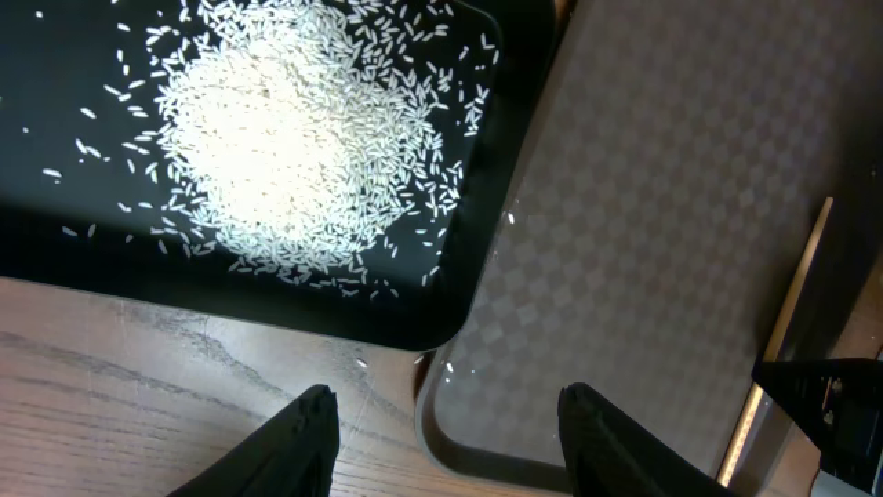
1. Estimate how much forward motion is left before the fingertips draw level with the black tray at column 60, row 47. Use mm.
Around 137 millimeters to go.
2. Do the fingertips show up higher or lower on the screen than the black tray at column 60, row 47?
In the picture, the fingertips appear lower than the black tray at column 60, row 47.
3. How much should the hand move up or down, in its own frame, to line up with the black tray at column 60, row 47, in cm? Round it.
You'd move 7 centimeters up.
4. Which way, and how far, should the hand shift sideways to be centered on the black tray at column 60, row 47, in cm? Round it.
I'd say 16 centimeters to the left.
